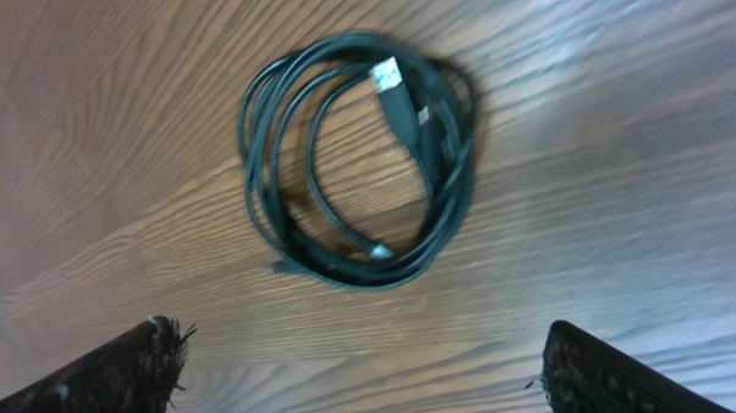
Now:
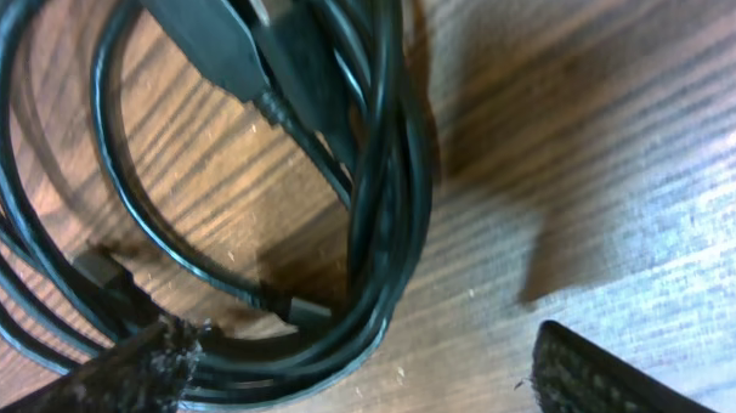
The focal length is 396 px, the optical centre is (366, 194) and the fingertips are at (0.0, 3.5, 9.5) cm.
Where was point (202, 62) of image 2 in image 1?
[391, 125]
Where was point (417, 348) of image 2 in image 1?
[435, 289]
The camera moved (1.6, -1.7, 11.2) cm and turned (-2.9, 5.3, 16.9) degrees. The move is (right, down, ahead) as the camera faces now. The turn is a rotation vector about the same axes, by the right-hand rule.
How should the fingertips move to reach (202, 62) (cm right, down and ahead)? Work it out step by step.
Match in image 1: (391, 125)
Lens distortion: small
Corrected for the turn = (391, 125) rotated by (2.9, -5.3, -16.9) degrees = (331, 105)
Shift in x = 331 - 202 = 129 px
Pixels from centre = 331 - 366 = -35 px
Depth = (focal length * move right - pixels from centre * move ahead) / shift = (396 * 1.6 - (-35) * 11.2) / 129 = (633.6 - (-392)) / 129 = 1025.6 / 129 = 8.0 cm
Right of the camera = (x - centre x) * depth / focal length = (202 - 366) * 8.0 / 396 = -3.3 cm
Down from the camera = (y - centre y) * depth / focal length = (62 - 194) * 8.0 / 396 = -2.7 cm
Offset = (right, down, depth) - fingertips = (-3.3, -2.7, 8.0) - (0.0, 3.5, 9.5) = (-3.3, -6.2, -1.5) cm
If I closed now, would that point be between the fingertips? no
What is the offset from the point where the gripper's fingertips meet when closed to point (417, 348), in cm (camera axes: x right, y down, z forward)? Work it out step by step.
Match in image 1: (435, 289)
Lens distortion: small
Corrected for the turn = (435, 289) rotated by (2.9, -5.3, -16.9) degrees = (419, 249)
Shift in y = 249 - 348 = -99 px
Pixels from centre = 249 - 194 = 55 px
Depth = (focal length * move down - pixels from centre * move ahead) / shift = (396 * (-1.7) - 55 * 11.2) / (-99) = (-673.2 - 616) / (-99) = -1289.2 / (-99) = 13.0 cm
Right of the camera = (x - centre x) * depth / focal length = (417 - 366) * 13.0 / 396 = 1.7 cm
Down from the camera = (y - centre y) * depth / focal length = (348 - 194) * 13.0 / 396 = 5.1 cm
Offset = (right, down, depth) - fingertips = (1.7, 5.1, 13.0) - (0.0, 3.5, 9.5) = (1.7, 1.6, 3.5) cm
If I closed now, would that point be between the fingertips? no
